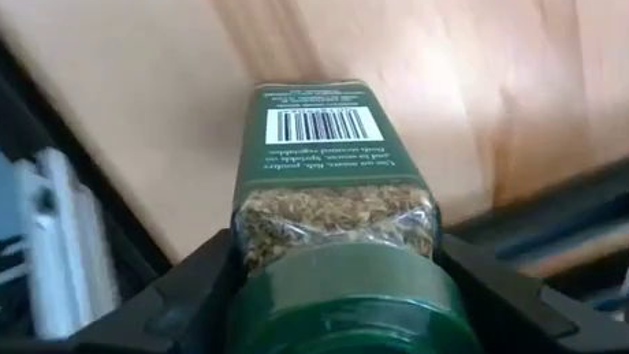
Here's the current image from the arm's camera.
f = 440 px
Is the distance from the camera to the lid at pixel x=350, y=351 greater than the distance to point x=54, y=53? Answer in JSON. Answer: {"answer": false}
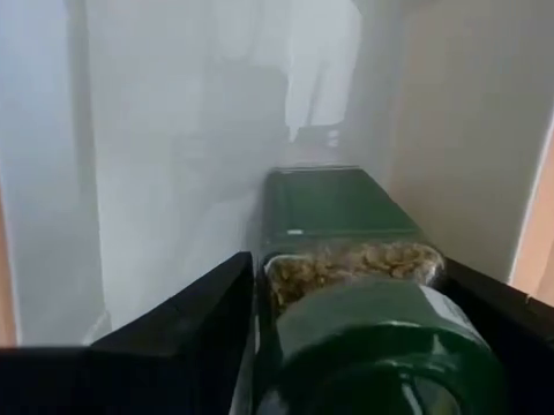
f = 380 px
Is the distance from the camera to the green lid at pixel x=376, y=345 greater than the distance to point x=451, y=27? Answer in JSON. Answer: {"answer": false}
